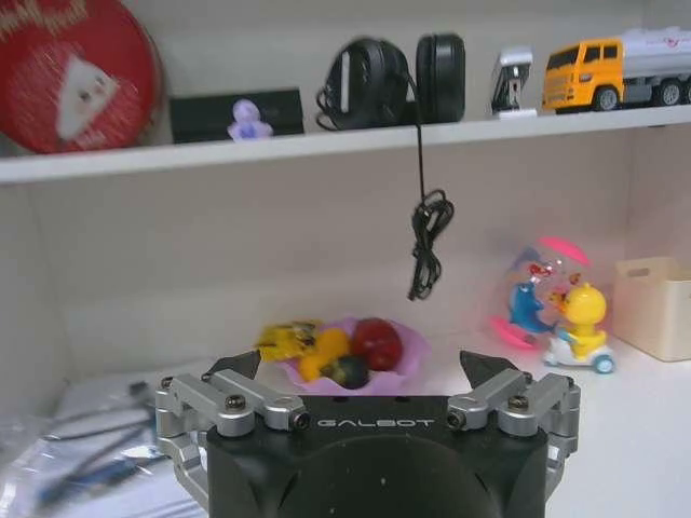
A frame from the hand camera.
Between point (x=462, y=387) and point (x=663, y=492), the one that comes first in depth is point (x=663, y=492).
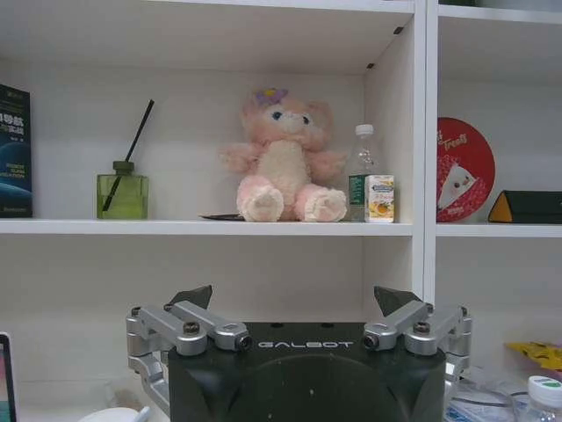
Between point (x=33, y=340) and point (x=431, y=179), the one that comes first in depth is point (x=431, y=179).
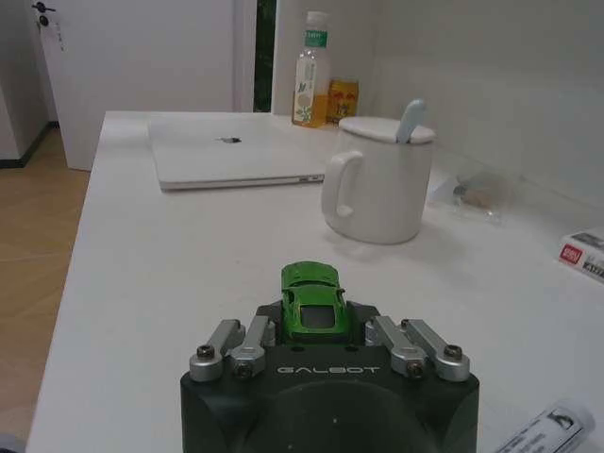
Between point (x=108, y=252) and point (x=72, y=41), the one that comes first in depth is point (x=108, y=252).
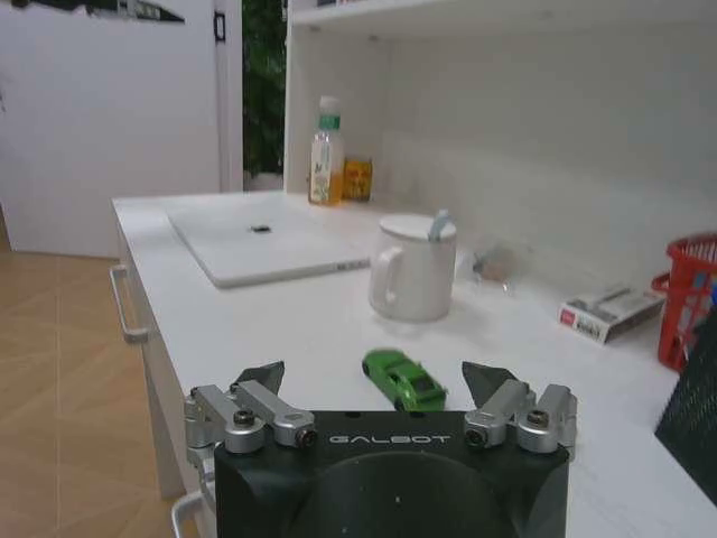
Between point (x=674, y=354) and point (x=123, y=407), the one that comes first in depth is point (x=674, y=354).
